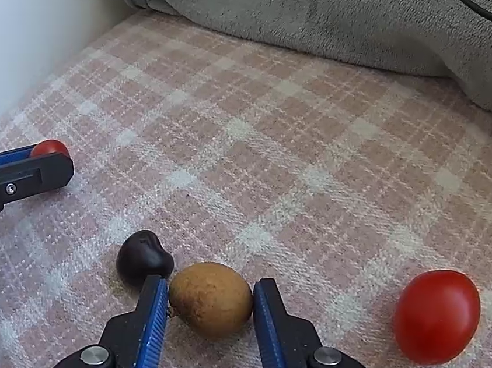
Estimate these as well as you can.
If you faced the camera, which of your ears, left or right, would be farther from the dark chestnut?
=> left
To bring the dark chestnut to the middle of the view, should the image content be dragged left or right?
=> right
